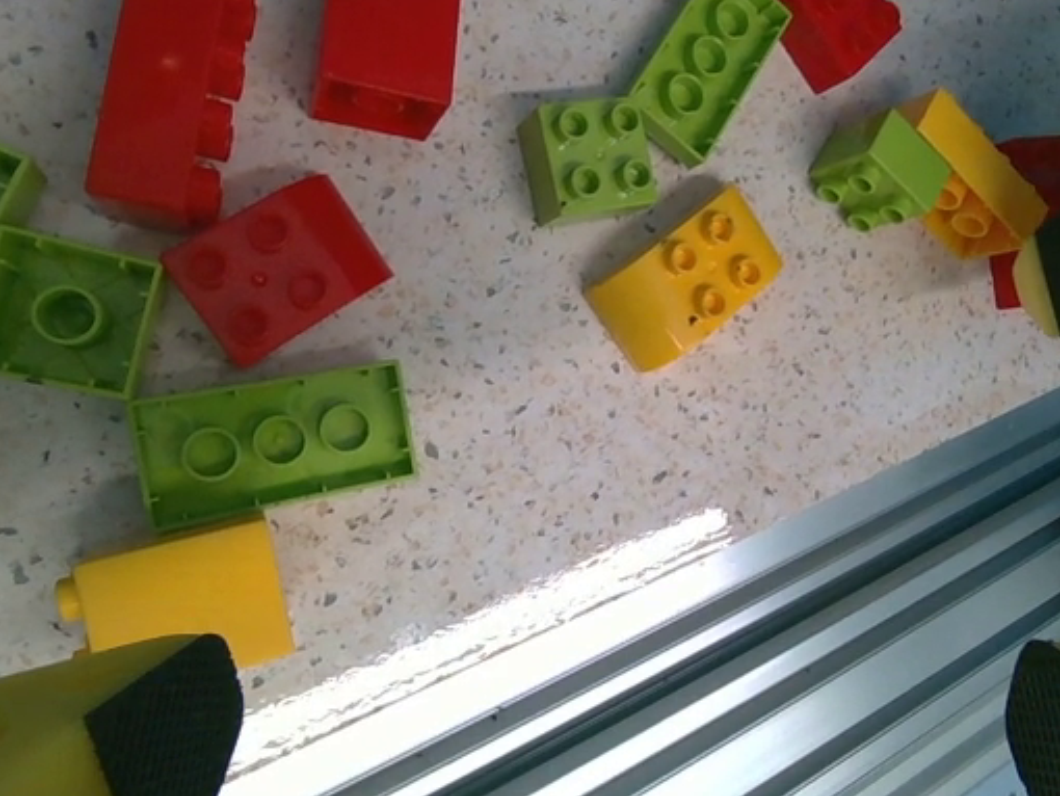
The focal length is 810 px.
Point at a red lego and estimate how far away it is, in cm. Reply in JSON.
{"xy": [188, 5], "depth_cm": 17.6}
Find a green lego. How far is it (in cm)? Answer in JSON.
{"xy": [701, 71], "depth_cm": 24.9}
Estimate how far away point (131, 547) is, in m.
0.174
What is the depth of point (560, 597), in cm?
24.3
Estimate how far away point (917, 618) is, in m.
0.304
